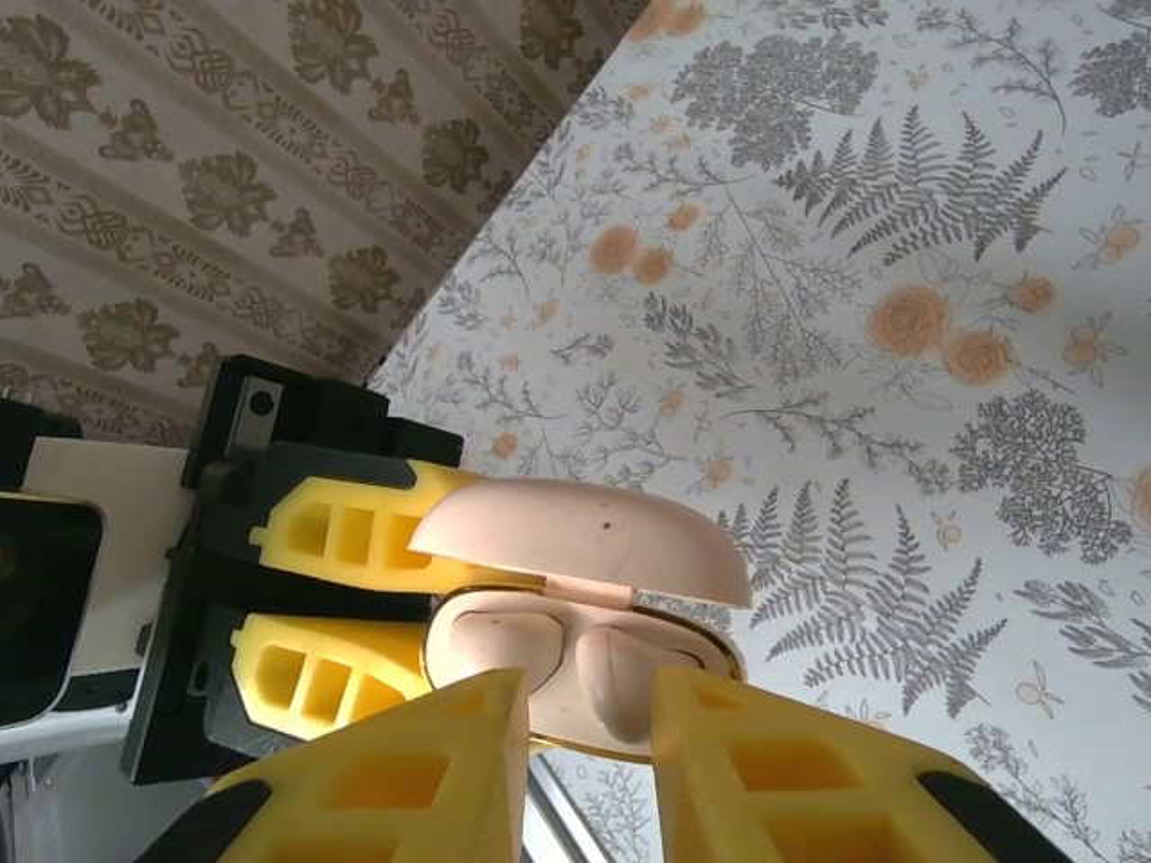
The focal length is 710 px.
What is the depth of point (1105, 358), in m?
0.318
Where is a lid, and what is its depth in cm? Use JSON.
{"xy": [553, 529], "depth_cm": 9.9}
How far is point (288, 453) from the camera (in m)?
0.144
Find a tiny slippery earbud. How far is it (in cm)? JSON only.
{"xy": [490, 639], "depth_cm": 10.9}
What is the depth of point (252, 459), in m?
0.169
